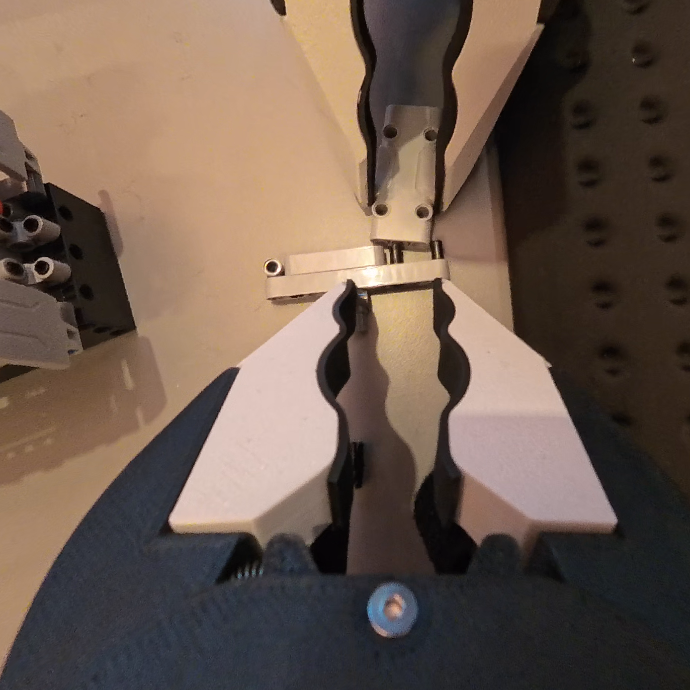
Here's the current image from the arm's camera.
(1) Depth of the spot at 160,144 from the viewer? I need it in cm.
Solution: approximately 18.4 cm
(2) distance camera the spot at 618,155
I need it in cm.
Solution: approximately 12.5 cm
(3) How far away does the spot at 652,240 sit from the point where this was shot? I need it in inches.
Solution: approximately 4.8 in
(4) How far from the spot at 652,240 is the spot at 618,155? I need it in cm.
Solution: approximately 3.2 cm
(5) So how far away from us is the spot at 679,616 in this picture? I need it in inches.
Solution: approximately 1.9 in
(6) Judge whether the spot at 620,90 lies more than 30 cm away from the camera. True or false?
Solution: false
